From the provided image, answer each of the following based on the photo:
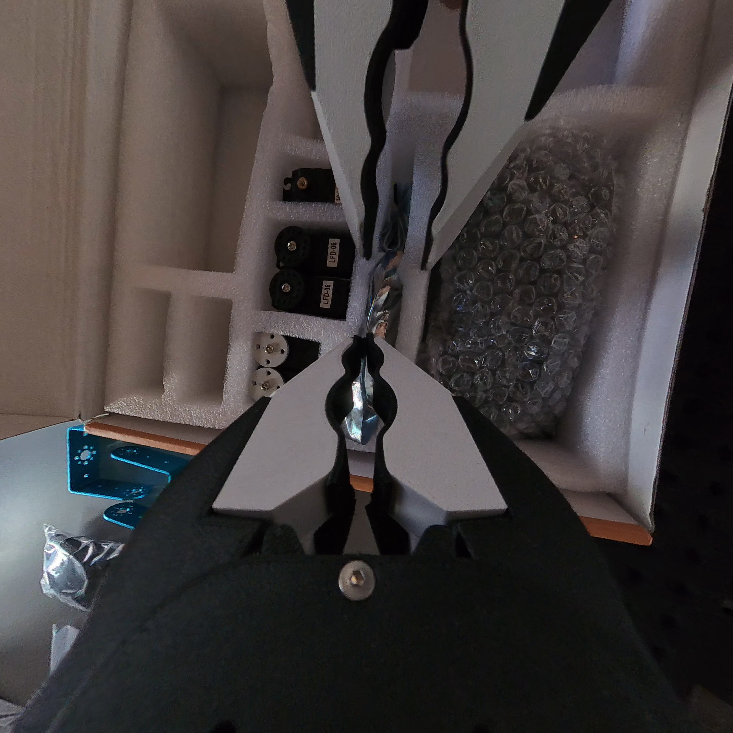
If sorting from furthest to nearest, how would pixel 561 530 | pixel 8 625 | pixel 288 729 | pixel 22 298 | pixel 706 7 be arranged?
1. pixel 8 625
2. pixel 22 298
3. pixel 706 7
4. pixel 561 530
5. pixel 288 729

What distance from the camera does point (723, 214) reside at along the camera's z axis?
169 mm

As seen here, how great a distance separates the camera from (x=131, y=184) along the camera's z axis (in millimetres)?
176

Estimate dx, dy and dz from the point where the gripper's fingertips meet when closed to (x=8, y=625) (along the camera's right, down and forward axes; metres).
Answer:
(-0.363, 0.277, 0.160)

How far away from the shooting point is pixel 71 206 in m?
0.17

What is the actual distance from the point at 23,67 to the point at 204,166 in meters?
0.09

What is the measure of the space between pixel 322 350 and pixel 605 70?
0.24 m

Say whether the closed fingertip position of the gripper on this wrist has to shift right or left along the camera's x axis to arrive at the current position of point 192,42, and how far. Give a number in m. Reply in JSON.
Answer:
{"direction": "left", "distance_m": 0.101}

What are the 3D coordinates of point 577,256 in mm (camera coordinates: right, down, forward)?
(94, -49, 137)

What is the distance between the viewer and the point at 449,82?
201 millimetres

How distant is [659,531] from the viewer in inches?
7.22

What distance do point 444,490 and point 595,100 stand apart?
0.583 feet

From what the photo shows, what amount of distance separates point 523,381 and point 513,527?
0.327ft

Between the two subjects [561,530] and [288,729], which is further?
[561,530]

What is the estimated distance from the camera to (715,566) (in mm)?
179

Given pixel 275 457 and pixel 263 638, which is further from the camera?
pixel 275 457

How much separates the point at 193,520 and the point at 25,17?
0.27 m

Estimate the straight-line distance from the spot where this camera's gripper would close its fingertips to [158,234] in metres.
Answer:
0.15

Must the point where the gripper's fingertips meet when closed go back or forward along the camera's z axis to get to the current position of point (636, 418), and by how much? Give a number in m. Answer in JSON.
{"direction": "back", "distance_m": 0.019}

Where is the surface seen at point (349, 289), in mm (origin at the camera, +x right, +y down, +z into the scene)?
(-10, -43, 171)

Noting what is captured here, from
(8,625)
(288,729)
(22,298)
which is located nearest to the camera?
(288,729)

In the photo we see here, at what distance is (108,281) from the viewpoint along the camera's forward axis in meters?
0.18

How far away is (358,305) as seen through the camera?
0.522 feet

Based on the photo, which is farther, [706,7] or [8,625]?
[8,625]

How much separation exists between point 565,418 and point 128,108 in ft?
0.96

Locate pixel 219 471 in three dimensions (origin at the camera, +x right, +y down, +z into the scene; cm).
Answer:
(-3.5, 2.5, 7.3)

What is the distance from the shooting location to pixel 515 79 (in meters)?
0.09
